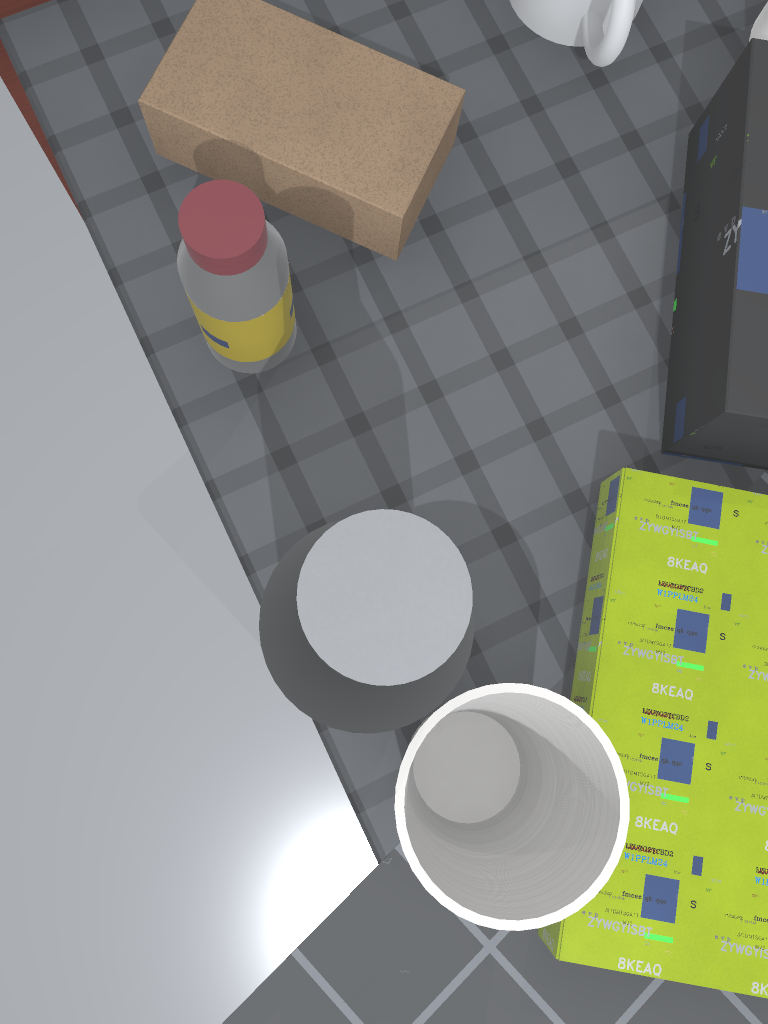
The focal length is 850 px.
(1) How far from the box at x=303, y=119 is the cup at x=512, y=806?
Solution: Roughly 307 mm
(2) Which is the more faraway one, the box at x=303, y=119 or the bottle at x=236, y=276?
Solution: The box
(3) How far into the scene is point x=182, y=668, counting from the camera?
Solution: Roughly 1195 mm
